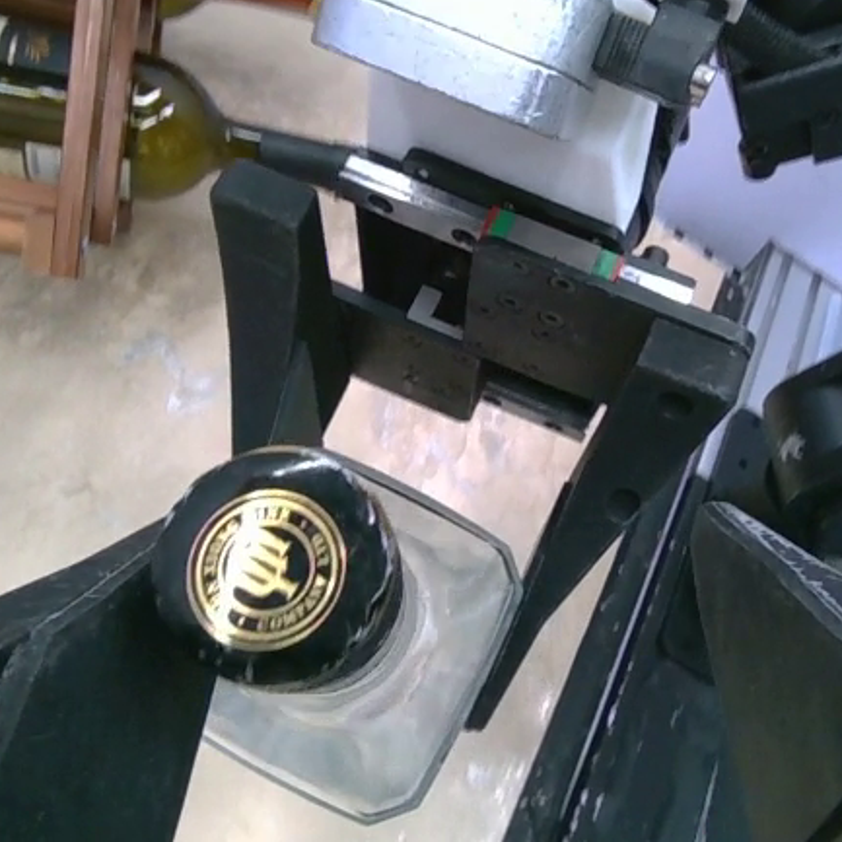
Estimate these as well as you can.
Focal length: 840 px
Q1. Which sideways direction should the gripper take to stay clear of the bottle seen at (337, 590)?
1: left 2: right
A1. 2

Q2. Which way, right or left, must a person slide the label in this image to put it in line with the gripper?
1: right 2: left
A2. 1

